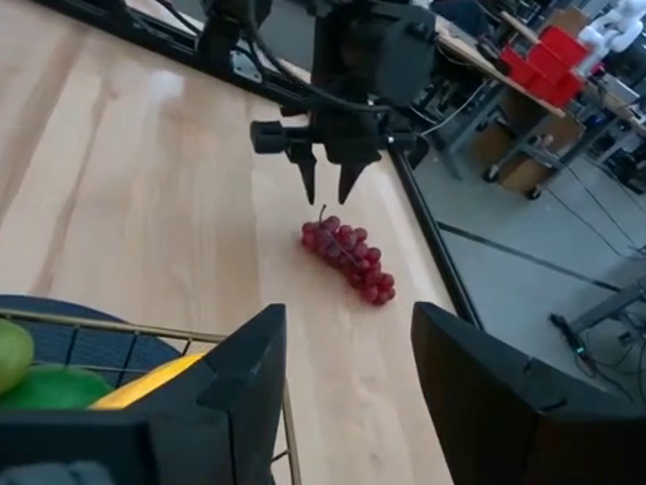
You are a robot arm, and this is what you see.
Question: What's the distance between point [442, 144] and point [100, 43]?
A. 3.22 metres
B. 2.04 metres
C. 1.29 metres
Answer: A

Question: For my depth test, please say which of point [70, 369] and point [442, 144] is the farther object.
A. point [442, 144]
B. point [70, 369]
Answer: A

Question: distance from camera to point [443, 294]?
A. 0.62 metres
B. 1.36 metres
Answer: A

Question: What's farther from the viewpoint: point [100, 43] or point [508, 322]?
A. point [100, 43]
B. point [508, 322]
Answer: B

Question: In terms of distance from the camera, does point [279, 125] exceed point [194, 77]?
A. Yes
B. No
Answer: B

Question: How far from point [70, 369] is point [508, 322]?
A. 0.56 metres
B. 2.47 metres
C. 1.18 metres
Answer: B

